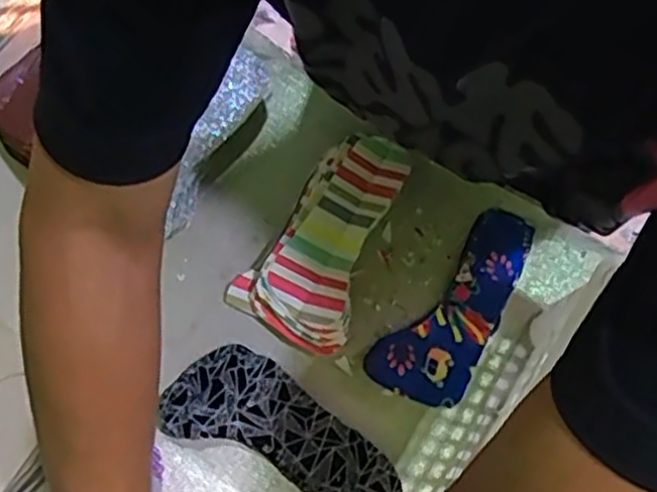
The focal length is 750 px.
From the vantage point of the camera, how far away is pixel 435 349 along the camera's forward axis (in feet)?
1.925

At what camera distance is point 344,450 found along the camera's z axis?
552 millimetres

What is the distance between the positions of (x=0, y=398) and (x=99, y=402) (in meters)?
0.205

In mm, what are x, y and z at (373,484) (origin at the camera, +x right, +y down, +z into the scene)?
(33, 174, 543)

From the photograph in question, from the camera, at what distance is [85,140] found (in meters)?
0.343

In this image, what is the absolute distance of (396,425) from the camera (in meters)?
0.582

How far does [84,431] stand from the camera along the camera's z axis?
385 mm

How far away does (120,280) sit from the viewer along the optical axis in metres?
0.383

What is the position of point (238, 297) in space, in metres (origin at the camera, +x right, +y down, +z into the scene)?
(-0.071, 0.041, 0.593)

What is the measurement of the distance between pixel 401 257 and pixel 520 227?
10.4 cm

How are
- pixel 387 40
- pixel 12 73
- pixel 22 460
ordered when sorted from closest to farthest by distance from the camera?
pixel 387 40 → pixel 22 460 → pixel 12 73

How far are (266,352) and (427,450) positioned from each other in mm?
146

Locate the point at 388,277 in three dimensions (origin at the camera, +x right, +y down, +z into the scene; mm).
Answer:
(49, 26, 609)

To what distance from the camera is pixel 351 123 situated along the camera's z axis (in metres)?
0.661

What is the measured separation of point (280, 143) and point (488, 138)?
27.8 cm

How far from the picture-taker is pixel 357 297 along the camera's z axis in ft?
1.972

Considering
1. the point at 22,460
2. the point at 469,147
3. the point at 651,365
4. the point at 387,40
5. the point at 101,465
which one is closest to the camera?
the point at 651,365

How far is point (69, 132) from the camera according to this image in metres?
0.342

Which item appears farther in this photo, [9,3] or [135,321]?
[9,3]

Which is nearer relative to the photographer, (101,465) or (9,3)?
(101,465)

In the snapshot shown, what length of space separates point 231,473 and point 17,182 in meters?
0.297

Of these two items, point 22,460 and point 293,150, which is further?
point 293,150

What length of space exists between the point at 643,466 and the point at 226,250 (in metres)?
0.399
